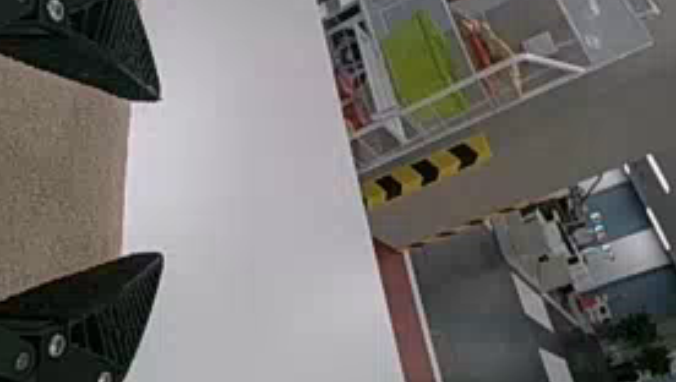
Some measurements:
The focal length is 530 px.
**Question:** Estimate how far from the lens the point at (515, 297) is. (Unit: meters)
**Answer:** 6.064 m

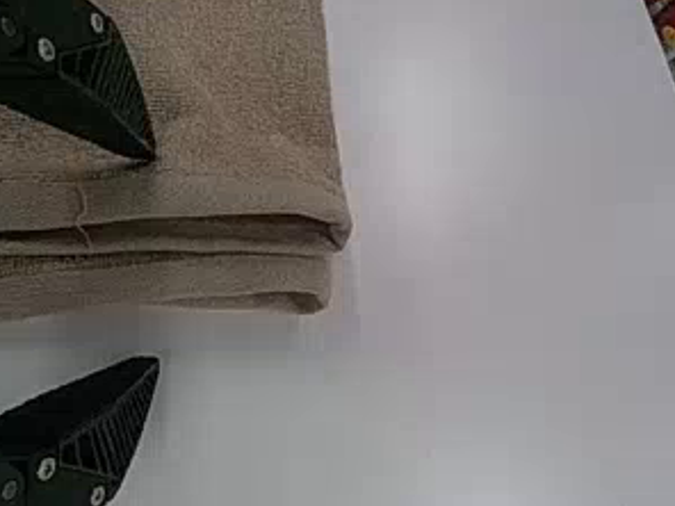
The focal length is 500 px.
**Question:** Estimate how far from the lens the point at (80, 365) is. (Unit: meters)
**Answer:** 0.177 m

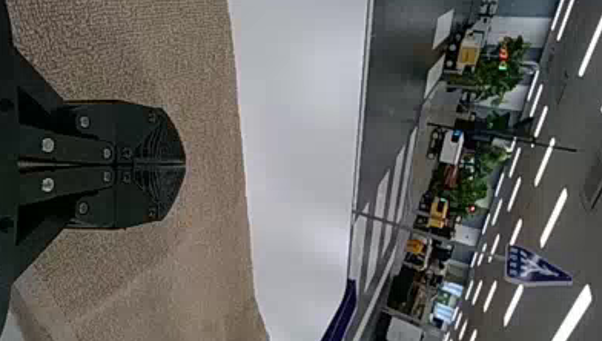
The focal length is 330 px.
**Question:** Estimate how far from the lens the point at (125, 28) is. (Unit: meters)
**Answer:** 0.188 m

